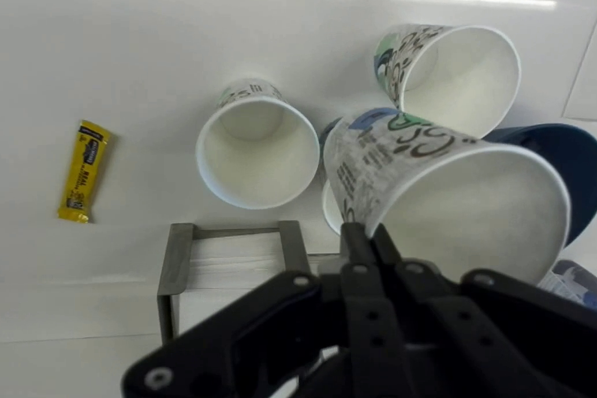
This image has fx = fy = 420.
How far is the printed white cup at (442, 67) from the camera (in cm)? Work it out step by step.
Actual size: about 11.9 cm
Opposite edges: (378, 44), (516, 94)
Size in pixels = sqrt((516 - 378)^2 + (94 - 44)^2) = 147 px
Distance from the camera = focal length * actual size / size in pixels = 420 * 11.9 / 147 = 34.0 cm
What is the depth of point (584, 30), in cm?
39.8
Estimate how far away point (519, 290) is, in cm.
11.4
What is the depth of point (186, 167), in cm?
42.0
